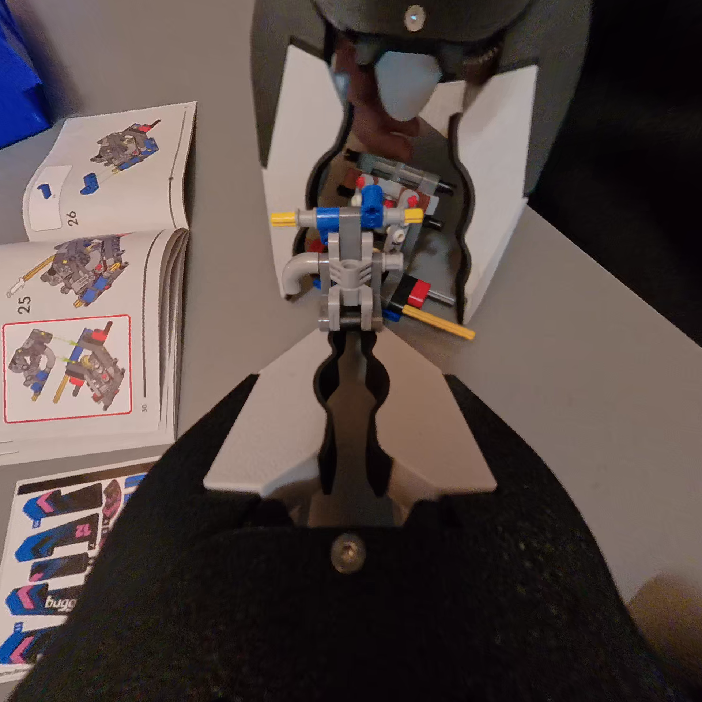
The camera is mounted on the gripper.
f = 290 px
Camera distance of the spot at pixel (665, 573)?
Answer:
4.9 in
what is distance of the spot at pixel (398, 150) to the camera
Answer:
6.5 in
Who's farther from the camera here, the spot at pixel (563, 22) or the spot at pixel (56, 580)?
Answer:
The spot at pixel (56, 580)
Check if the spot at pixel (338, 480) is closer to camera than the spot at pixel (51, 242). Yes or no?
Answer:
Yes
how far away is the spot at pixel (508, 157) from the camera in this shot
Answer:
4.4 in
